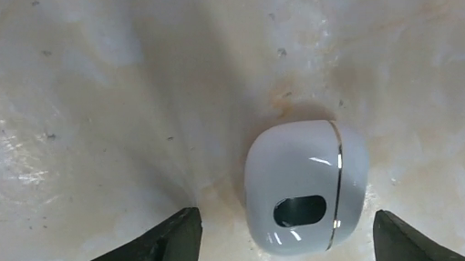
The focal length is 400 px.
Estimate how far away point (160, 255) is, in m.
0.10
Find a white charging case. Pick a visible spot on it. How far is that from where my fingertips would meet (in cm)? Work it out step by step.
Where the fingertips would meet: pixel (284, 221), depth ≈ 14.9 cm
White charging case: pixel (308, 158), depth ≈ 13.0 cm
Forward = object depth - fingertip depth = 13.0 - 14.9 = -1.9 cm
Right of the fingertips ≈ 0.8 cm
Down from the fingertips ≈ -2.3 cm
Distance = √(forward² + right² + down²) = √((-1.9)² + 0.8² + (-2.3)²) = 3.1 cm
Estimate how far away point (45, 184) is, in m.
0.13
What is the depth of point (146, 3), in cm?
11.3
